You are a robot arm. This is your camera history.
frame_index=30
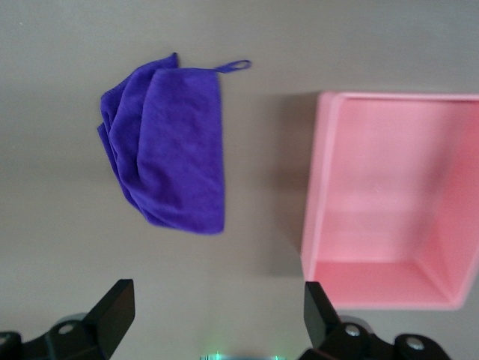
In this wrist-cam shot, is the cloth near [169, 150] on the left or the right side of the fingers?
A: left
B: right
A
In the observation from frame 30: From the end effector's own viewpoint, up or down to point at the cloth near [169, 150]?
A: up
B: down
A
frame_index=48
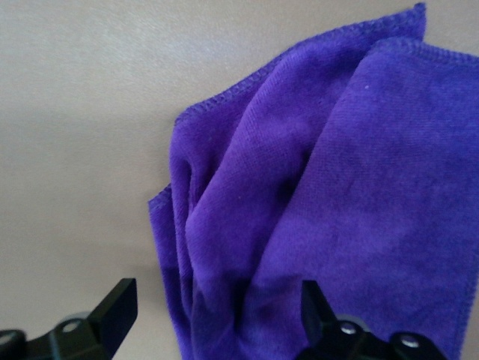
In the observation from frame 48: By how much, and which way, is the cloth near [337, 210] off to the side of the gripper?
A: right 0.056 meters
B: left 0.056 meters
A
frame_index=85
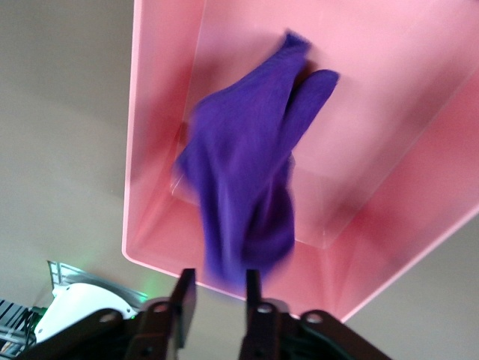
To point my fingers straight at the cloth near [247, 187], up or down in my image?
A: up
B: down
A
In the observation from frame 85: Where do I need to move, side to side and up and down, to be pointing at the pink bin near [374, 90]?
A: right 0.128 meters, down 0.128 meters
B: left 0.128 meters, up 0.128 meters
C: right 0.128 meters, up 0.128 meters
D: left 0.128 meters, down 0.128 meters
C
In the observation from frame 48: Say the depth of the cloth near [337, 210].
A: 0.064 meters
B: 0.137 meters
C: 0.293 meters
B
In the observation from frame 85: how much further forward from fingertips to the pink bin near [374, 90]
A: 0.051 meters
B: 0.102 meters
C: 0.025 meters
B
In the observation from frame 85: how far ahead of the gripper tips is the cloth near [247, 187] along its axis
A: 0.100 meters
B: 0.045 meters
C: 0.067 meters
B
